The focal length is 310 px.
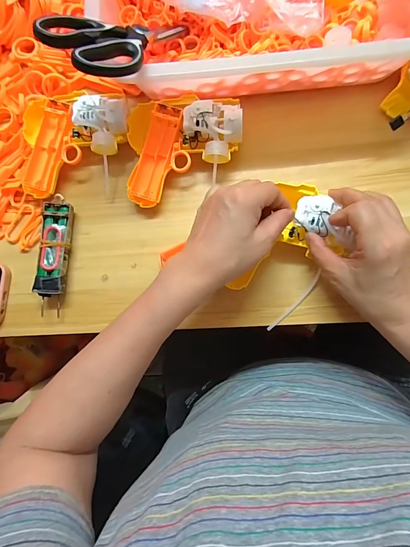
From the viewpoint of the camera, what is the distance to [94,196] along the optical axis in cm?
39.4

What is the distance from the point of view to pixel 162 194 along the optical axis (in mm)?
377

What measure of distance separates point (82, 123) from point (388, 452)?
43.9 cm

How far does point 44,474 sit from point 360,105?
19.56 inches

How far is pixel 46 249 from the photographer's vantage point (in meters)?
0.363

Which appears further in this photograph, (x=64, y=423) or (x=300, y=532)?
(x=64, y=423)

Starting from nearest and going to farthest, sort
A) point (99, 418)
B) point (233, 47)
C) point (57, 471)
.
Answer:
point (57, 471)
point (99, 418)
point (233, 47)

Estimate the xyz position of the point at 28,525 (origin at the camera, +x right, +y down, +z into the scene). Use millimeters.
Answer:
(-113, 160, 195)

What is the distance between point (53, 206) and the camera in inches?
14.76

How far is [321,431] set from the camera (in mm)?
263

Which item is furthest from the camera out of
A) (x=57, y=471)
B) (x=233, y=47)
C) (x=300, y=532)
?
(x=233, y=47)

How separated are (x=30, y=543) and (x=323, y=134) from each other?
0.473m

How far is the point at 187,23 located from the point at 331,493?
0.494m

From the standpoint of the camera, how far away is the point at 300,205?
32.4 cm

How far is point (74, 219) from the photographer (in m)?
0.386

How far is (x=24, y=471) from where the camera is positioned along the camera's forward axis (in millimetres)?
234

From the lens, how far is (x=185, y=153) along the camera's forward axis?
0.355 m

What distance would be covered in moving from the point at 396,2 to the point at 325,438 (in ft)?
1.505

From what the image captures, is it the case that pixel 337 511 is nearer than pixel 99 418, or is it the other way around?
pixel 337 511

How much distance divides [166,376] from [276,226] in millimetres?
368

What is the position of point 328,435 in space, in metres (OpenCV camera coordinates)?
(0.101, 0.133, 0.253)

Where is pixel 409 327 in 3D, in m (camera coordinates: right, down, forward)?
(0.180, 0.048, 0.271)
